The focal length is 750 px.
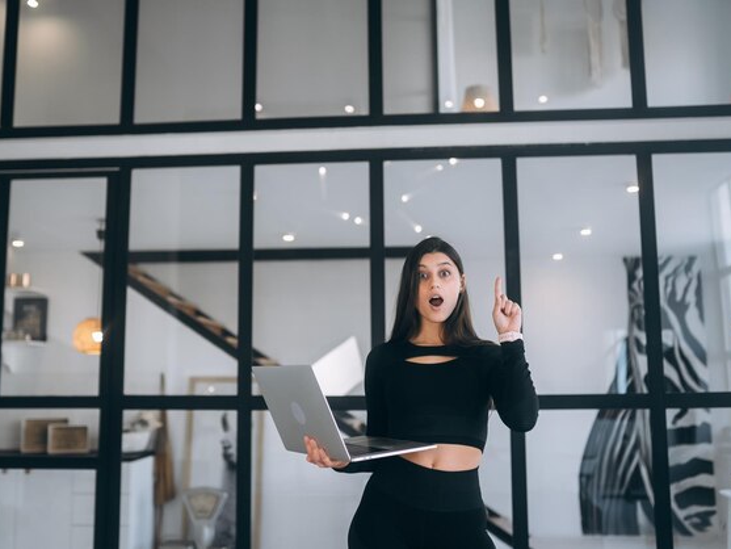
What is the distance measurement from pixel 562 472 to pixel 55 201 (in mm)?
2533

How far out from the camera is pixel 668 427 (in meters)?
3.09

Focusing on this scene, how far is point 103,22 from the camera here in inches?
139

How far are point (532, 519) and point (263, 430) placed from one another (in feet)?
3.87

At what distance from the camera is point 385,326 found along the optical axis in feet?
10.5

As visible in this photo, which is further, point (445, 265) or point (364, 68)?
point (364, 68)

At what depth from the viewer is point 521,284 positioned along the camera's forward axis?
3.19 metres

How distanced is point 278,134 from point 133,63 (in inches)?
31.0

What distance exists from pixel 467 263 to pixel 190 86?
150 centimetres

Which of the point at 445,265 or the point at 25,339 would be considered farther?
the point at 25,339

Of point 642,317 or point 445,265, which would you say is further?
point 642,317

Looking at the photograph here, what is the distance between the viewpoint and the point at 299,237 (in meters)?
3.30

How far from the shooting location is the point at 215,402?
127 inches

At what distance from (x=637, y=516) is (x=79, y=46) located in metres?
3.23

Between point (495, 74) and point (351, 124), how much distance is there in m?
0.67

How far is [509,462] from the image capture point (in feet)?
10.2

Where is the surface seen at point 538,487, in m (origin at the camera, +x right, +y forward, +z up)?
(0.71, 3.09, -0.88)

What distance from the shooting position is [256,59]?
3.42m

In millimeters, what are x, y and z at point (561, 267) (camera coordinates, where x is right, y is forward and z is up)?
(831, 3193, 31)

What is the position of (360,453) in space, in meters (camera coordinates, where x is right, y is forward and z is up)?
(-0.01, 1.85, -0.44)

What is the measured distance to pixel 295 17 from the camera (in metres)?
3.45
